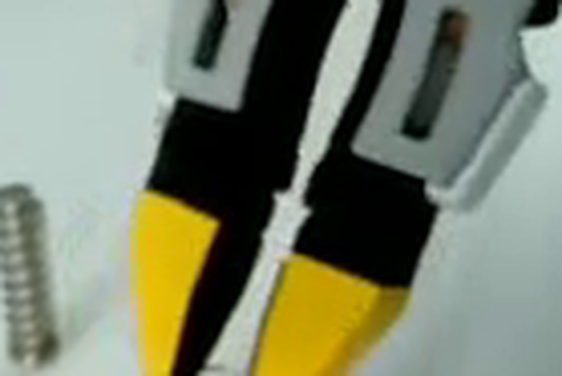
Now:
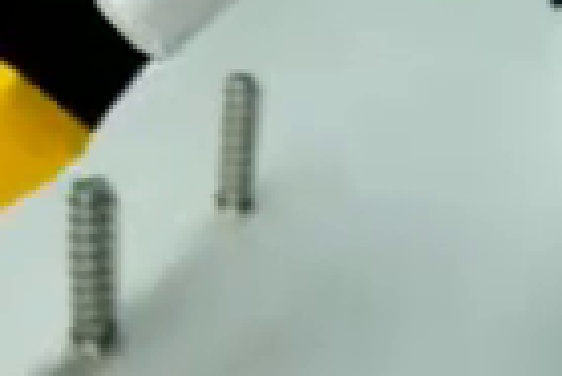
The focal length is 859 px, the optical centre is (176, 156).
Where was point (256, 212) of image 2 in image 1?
hidden
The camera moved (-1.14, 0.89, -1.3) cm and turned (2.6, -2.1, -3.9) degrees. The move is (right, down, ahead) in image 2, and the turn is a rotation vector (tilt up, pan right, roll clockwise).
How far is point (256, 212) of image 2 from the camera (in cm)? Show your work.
In image 1: hidden, so can't triangulate
Depth ≈ 36.2 cm
